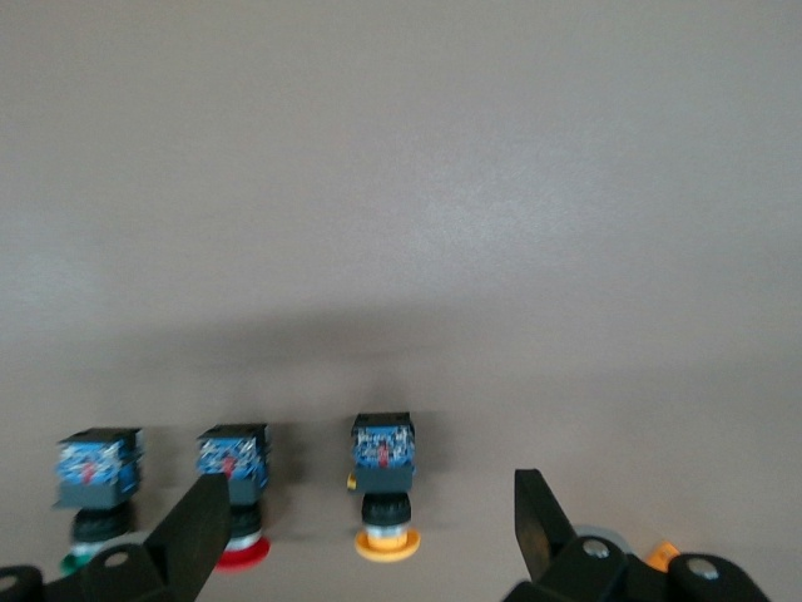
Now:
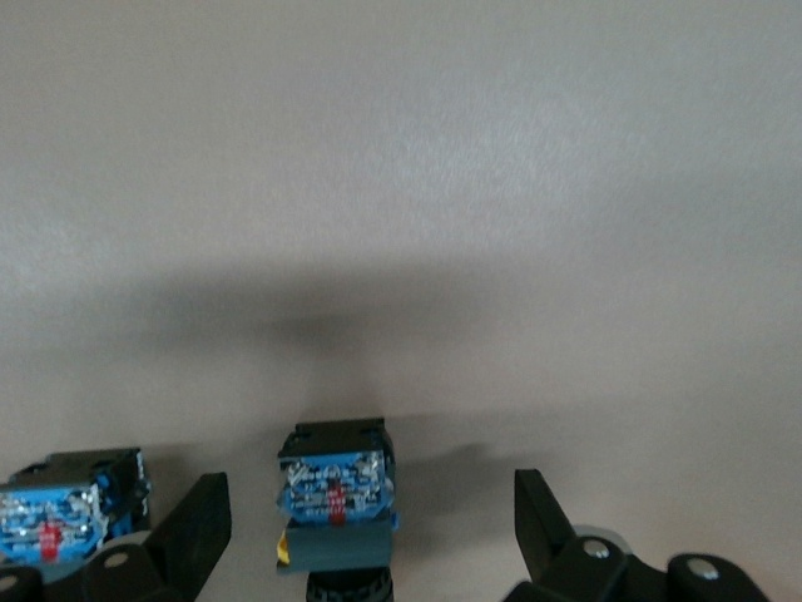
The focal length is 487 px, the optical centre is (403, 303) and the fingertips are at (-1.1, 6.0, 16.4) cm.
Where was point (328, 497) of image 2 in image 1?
[379, 451]
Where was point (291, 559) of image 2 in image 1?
[356, 485]
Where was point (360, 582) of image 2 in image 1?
[393, 500]
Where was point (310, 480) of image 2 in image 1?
[369, 441]
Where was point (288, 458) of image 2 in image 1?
[358, 428]
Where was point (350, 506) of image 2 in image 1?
[390, 456]
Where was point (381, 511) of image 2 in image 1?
[407, 460]
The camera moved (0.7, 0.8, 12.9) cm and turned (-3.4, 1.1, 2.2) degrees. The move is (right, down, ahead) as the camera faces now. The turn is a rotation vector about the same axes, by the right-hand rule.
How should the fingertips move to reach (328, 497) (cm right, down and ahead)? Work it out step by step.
Match in image 1: (379, 451)
Lens distortion: small
Without the rotation = (379, 451) rotated by (3.4, -1.1, -2.2) degrees = (375, 421)
Disparity in y = 421 - 497 = -76 px
Pixels from centre = 421 - 303 = 118 px
Depth = (focal length · move down - pixels from centre · move ahead) / disparity = (487 · 0.8 - 118 · 12.9) / (-76) = (389.6 - 1522.2) / (-76) = -1132.6 / (-76) = 14.9 cm
Right of the camera = (x - centre x) · depth / focal length = (328 - 403) · 14.9 / 487 = -2.3 cm
Down from the camera = (y - centre y) · depth / focal length = (497 - 303) · 14.9 / 487 = 5.9 cm
From the fingertips = (right, down, depth) - fingertips = (-2.3, 5.9, 14.9) - (-1.1, 6.0, 16.4) = (-1.2, -0.1, -1.5) cm
Between the fingers? yes
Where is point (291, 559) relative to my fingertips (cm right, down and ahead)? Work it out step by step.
Match in image 1: (356, 485)
Lens distortion: small
Without the rotation = (356, 485) rotated by (3.4, -1.1, -2.2) degrees = (354, 455)
Disparity in y = 455 - 559 = -104 px
Pixels from centre = 455 - 303 = 152 px
Depth = (focal length · move down - pixels from centre · move ahead) / disparity = (487 · 0.8 - 152 · 12.9) / (-104) = (389.6 - 1960.8) / (-104) = -1571.2 / (-104) = 15.1 cm
Right of the camera ≈ -3.5 cm
Down from the camera ≈ 8.1 cm
From the fingertips = (right, down, depth) - fingertips = (-3.5, 8.1, 15.1) - (-1.1, 6.0, 16.4) = (-2.4, 2.1, -1.3) cm
Between the fingers? no
